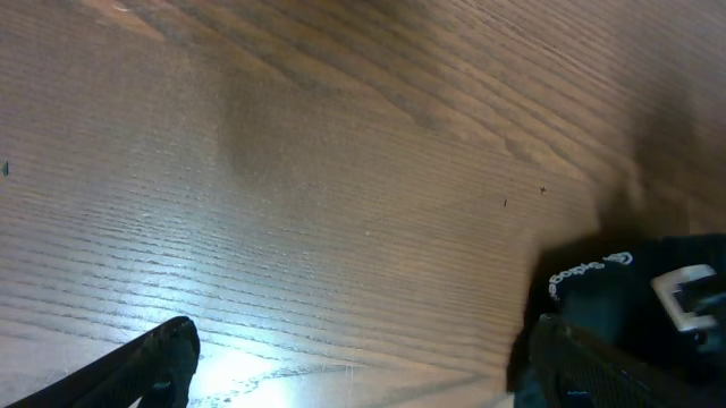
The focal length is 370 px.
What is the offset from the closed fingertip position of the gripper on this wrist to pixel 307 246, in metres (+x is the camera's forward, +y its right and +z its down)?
(0.153, -0.038, -0.006)

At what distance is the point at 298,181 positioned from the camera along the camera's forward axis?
24.2 cm

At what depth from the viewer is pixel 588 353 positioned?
0.243 ft

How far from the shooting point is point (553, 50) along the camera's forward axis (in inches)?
11.54

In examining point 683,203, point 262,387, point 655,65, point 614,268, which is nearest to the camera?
point 262,387

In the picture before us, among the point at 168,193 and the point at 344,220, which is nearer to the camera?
the point at 168,193

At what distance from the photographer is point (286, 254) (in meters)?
0.24

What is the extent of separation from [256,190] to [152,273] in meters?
0.08

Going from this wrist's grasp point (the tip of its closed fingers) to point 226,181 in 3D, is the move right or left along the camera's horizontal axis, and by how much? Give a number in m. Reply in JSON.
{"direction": "left", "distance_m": 0.086}

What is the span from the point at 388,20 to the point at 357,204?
12.6cm

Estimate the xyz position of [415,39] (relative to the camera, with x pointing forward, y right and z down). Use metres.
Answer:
(0.256, 0.034, -0.116)

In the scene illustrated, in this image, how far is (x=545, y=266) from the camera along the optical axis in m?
0.32

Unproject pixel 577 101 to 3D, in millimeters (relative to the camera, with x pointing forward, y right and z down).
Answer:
(307, 178, -87)

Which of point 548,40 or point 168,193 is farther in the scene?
point 548,40

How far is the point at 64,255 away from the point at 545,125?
34.3 centimetres

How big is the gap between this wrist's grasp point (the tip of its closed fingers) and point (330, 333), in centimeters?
17.7

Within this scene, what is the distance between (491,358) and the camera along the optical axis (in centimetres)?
30.9

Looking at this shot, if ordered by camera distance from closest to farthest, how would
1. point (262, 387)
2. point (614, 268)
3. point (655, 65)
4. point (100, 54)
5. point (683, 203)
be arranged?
point (100, 54)
point (262, 387)
point (614, 268)
point (655, 65)
point (683, 203)

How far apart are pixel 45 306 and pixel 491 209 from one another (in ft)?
0.98

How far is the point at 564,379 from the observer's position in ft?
0.26

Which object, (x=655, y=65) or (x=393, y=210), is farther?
(x=655, y=65)

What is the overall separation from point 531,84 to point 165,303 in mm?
305

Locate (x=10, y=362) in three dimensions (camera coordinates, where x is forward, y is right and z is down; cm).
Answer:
(20.3, -19.7, 8.7)

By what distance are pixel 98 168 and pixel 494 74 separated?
10.64 inches

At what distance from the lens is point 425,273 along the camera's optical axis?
28.0 cm

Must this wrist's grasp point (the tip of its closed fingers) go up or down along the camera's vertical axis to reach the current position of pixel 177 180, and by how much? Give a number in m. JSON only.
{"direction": "up", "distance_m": 0.048}

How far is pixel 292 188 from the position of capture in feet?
0.79
